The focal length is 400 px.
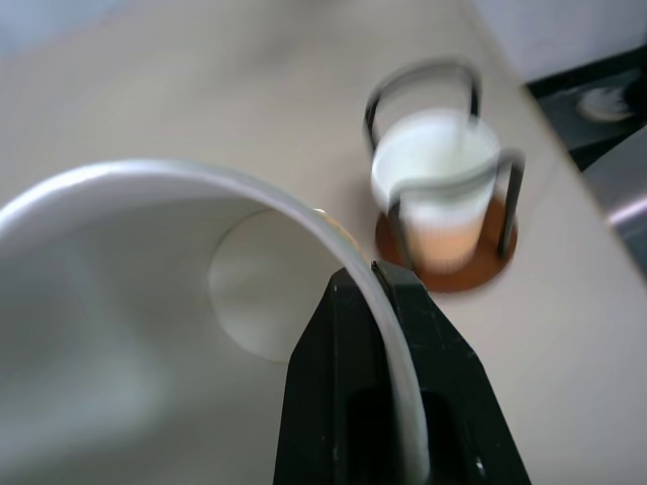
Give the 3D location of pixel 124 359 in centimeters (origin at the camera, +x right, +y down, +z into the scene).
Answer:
(-5.4, 3.1, 10.7)

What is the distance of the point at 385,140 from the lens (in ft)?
0.80

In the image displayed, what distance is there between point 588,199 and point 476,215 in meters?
0.12

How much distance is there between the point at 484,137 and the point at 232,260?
174mm

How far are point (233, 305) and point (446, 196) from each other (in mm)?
138

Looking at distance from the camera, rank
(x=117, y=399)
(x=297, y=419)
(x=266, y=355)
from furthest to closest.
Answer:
(x=266, y=355) > (x=117, y=399) > (x=297, y=419)

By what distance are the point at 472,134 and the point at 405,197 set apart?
0.06 metres

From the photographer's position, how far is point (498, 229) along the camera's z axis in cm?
28.4

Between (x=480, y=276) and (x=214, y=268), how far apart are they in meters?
0.20

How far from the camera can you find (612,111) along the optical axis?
1.03m

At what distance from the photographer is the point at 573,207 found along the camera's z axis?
0.970ft

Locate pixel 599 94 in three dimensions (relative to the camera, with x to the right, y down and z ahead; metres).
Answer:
(0.747, -0.407, 1.065)

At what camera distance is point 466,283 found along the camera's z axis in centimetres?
27.4

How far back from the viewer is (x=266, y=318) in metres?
0.13

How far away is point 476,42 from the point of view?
0.38m

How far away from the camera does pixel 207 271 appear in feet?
0.43

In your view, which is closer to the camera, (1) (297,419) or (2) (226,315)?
(1) (297,419)

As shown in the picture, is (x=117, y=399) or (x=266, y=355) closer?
(x=117, y=399)

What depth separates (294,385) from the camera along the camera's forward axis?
0.200 ft

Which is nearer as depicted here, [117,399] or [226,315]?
[117,399]

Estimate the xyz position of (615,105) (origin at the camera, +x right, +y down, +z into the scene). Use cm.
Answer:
(76.6, -36.7, 103.5)

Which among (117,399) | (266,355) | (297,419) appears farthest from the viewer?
(266,355)
